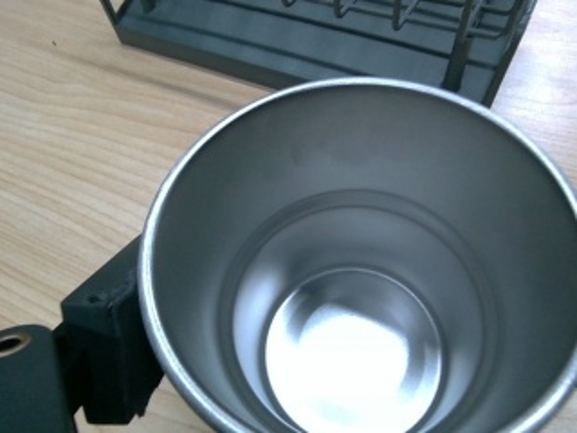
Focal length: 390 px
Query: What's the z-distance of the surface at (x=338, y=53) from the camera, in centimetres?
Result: 20.2 centimetres.
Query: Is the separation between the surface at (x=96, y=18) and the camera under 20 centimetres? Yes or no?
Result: No.
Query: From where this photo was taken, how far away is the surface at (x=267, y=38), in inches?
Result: 8.6 inches.
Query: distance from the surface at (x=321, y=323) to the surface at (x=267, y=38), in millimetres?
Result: 164 millimetres.
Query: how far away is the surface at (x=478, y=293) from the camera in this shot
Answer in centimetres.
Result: 9.2 centimetres.
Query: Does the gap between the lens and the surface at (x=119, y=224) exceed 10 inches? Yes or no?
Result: No.
